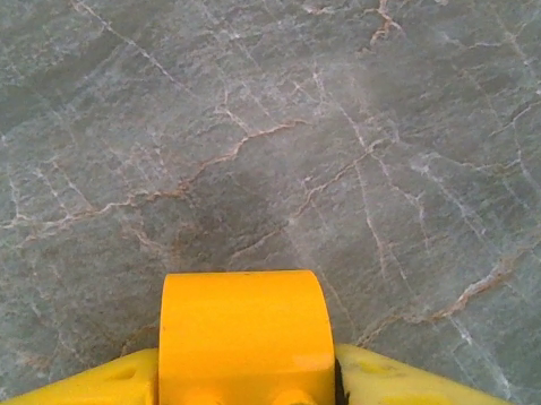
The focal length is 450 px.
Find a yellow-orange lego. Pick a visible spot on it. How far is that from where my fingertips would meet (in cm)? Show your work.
Where the fingertips would meet: at (253, 369), depth ≈ 9.4 cm
Yellow-orange lego: at (247, 353), depth ≈ 7.9 cm
Forward = object depth - fingertip depth = 7.9 - 9.4 = -1.5 cm
Right of the fingertips ≈ -0.1 cm
Down from the fingertips ≈ -0.8 cm
Straight-line distance = √(forward² + right² + down²) = √((-1.5)² + (-0.1)² + (-0.8)²) = 1.7 cm
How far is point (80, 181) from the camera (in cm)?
9.5
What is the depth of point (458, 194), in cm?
10.4
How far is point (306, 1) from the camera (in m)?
0.10
